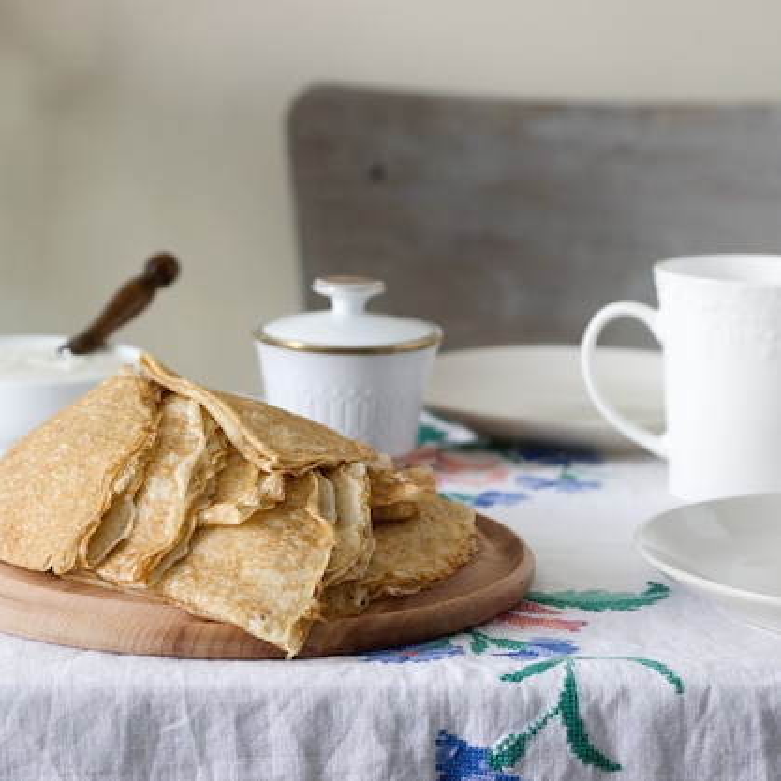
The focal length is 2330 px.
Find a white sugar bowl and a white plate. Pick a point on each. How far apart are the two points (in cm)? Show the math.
White sugar bowl: pixel (351, 366), depth ~ 118.2 cm
White plate: pixel (545, 392), depth ~ 137.0 cm
Difference across the image ~ 12.7 cm
Depth difference = 137.0 - 118.2 = 18.8 cm
Distance = sqrt(difference across the image**2 + depth difference**2) = sqrt(12.7**2 + 18.8**2) = 22.7 cm
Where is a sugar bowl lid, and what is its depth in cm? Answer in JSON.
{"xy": [349, 323], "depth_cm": 119.6}
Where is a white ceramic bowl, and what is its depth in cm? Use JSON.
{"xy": [6, 383], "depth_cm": 123.4}
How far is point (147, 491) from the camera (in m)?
0.977
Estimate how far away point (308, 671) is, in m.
0.928
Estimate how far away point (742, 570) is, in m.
1.011
